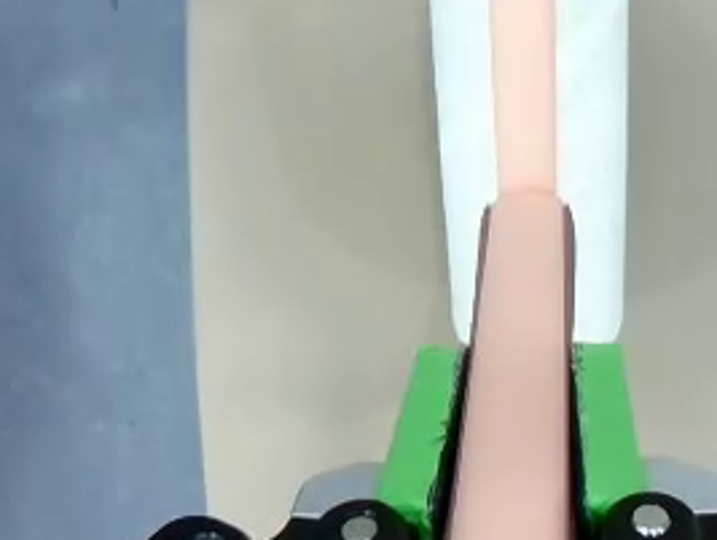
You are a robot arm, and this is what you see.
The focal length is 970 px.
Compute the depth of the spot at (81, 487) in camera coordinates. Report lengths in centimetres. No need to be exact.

roughly 157 cm

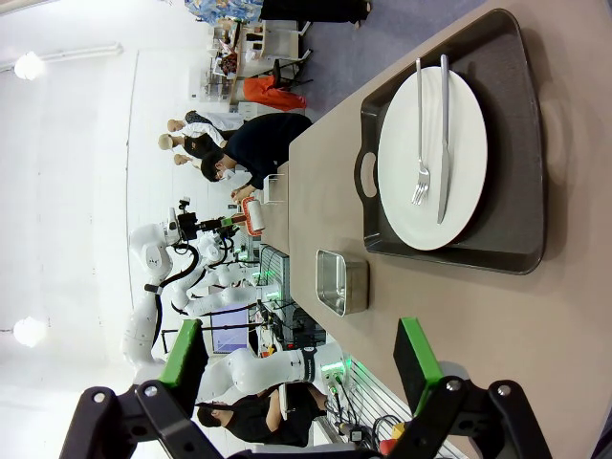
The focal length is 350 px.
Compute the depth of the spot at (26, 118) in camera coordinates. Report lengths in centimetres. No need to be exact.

roughly 337 cm

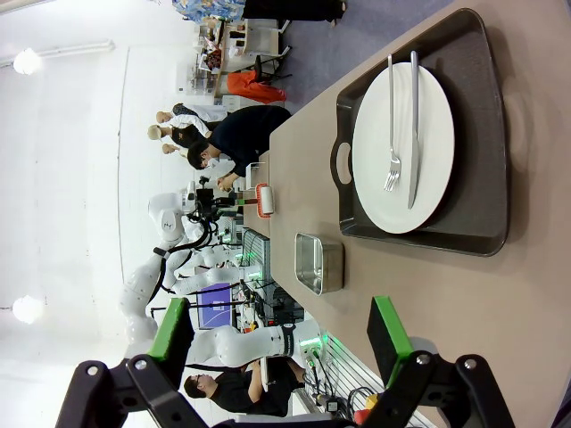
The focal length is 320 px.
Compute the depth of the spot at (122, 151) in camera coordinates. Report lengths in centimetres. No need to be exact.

roughly 390 cm

